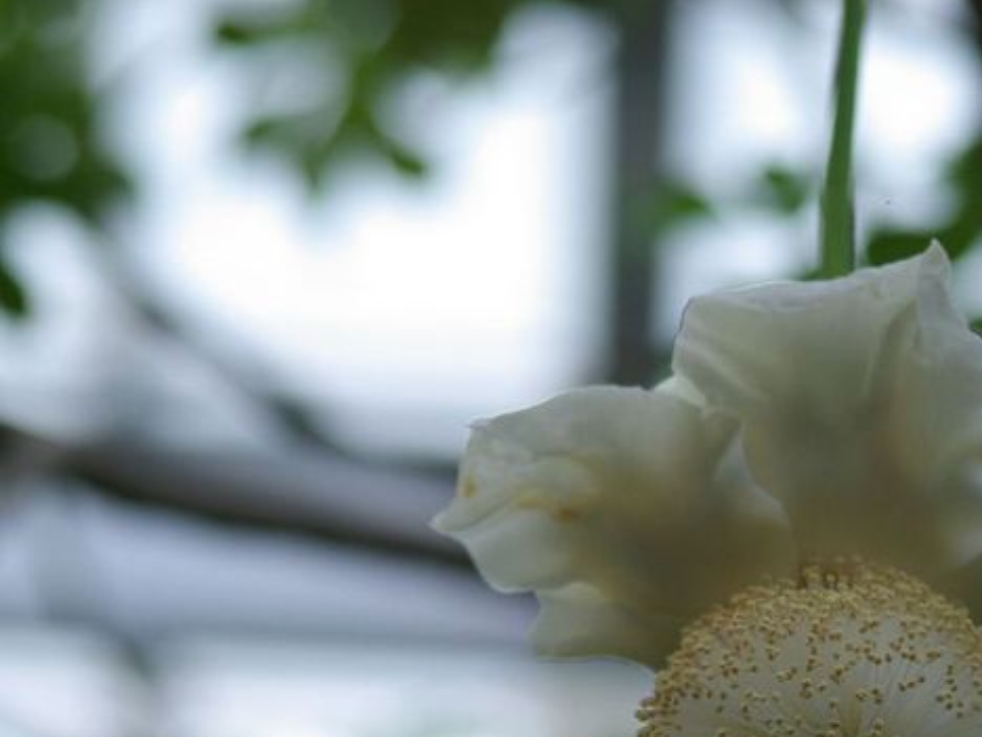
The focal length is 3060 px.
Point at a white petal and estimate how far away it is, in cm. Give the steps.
Pixel: (615, 519)
Endpoints: (456, 494), (792, 549)
Apparent size = sqrt((792 - 456)^2 + (549 - 494)^2) = 340 px
Actual size: about 6.1 cm
Distance from the camera = focal length * actual size / apparent size = 3060 * 6.1 / 340 = 54.9 cm
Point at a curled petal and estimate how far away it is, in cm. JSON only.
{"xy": [867, 412], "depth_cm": 54.7}
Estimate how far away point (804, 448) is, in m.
0.552
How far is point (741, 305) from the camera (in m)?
0.524
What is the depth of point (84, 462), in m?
0.815
